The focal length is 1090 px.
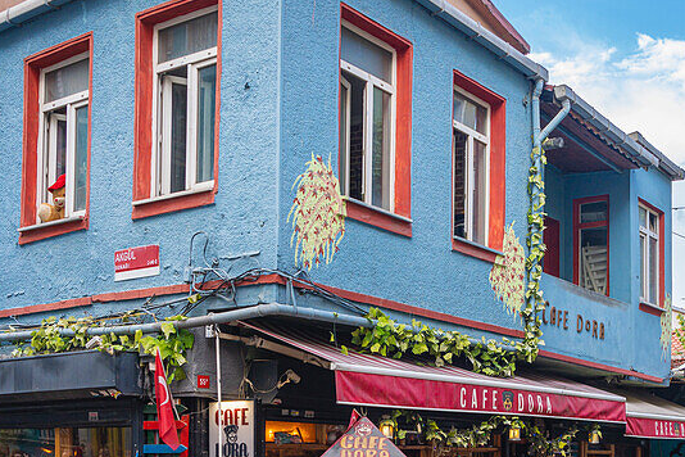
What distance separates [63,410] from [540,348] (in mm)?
5514

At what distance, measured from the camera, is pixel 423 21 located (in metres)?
11.4

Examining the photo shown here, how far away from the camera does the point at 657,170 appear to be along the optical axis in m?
16.9

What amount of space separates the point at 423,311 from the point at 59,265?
3.68m

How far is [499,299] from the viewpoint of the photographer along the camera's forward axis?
40.3ft

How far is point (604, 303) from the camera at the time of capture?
1489cm

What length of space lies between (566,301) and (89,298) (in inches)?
243

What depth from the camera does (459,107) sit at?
40.1ft

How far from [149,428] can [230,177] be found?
234 centimetres

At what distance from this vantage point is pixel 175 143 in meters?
10.4

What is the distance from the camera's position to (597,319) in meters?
14.7

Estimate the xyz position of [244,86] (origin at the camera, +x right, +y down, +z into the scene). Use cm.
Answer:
(-84, -123, 959)

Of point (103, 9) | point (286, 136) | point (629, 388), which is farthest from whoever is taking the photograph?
point (629, 388)

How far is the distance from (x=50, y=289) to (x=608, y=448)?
30.4ft

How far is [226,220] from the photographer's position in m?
9.57

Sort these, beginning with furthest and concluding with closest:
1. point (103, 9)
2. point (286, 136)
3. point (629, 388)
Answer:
point (629, 388) > point (103, 9) > point (286, 136)

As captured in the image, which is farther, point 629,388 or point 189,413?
point 629,388

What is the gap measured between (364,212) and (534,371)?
4770 millimetres

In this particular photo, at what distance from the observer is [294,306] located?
9114 millimetres

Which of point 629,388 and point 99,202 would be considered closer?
point 99,202

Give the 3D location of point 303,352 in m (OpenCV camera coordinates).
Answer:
(-0.32, 1.03, 9.05)

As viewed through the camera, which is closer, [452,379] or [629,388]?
[452,379]

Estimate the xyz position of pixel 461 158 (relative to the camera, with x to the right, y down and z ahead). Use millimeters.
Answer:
(1346, -787, 12271)
